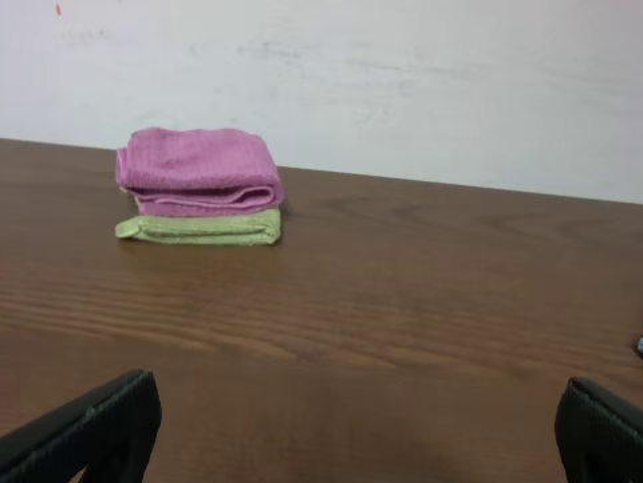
Does the spot at column 248, row 42 appear closer to the camera than the spot at column 184, row 357 in this picture? Yes or no?
no
the spot at column 247, row 89 or the spot at column 533, row 458 nearer to camera
Answer in a sentence.
The nearer one is the spot at column 533, row 458.
Looking at this photo, what's the depth of the spot at column 452, row 212 in cm? No need to be exact. Answer in a sentence.
Its depth is about 54 cm.
Find which of the spot at column 595, row 325 and the spot at column 280, row 44 lies farther from the camera. Answer in a sentence.
My answer is the spot at column 280, row 44.
In three-dimensional space, how far apart are the spot at column 280, row 44 and the spot at column 184, row 357 in cm? No need to be exact. Answer in a sentence.
It's about 41 cm.
What is the distance between the spot at column 533, row 458 and the spot at column 595, row 325, measured point to point in cm? No need to be exact. Tell me briefly.
17 cm
